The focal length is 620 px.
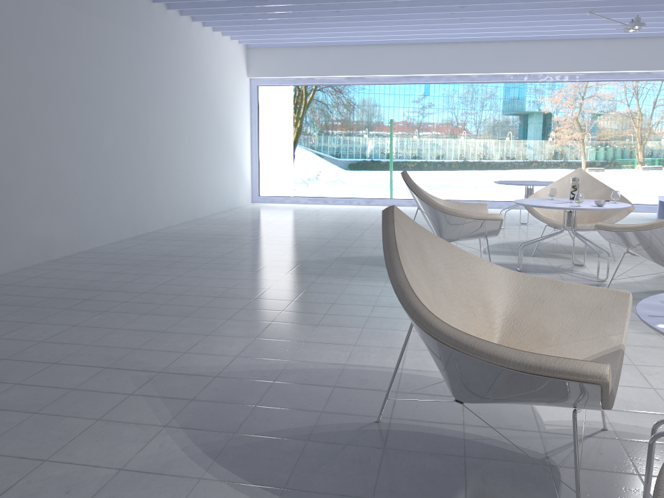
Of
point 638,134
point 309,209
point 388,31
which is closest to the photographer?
point 388,31

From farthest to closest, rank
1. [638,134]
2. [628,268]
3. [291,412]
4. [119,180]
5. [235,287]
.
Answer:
[638,134] → [119,180] → [628,268] → [235,287] → [291,412]

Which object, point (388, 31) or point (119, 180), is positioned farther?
point (388, 31)

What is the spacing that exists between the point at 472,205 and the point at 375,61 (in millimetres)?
4874

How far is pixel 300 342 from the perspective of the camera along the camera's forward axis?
3.03 m

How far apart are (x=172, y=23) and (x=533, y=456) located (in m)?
6.66

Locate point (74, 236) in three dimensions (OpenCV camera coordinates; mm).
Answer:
(-2270, -111, 5447)

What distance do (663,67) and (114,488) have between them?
9.32m

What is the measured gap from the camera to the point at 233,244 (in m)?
6.02

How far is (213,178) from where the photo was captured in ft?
28.3

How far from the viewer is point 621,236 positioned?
12.7 ft

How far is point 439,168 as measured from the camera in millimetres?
11273

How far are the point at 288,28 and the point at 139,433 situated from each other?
709 centimetres

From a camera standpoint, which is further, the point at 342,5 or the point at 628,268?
the point at 342,5

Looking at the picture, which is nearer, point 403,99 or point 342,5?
point 342,5

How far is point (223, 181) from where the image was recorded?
901 centimetres

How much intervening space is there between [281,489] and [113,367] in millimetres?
1243

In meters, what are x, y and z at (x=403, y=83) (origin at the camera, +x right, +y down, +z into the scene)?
(1.10, -2.55, 9.58)

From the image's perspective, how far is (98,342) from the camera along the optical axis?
299 centimetres

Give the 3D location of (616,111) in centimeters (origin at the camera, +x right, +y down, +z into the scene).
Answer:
(480, -231, 1058)

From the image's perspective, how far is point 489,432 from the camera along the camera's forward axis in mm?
2091

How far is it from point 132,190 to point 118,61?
1276 millimetres

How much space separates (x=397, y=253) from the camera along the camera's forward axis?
1.84 m
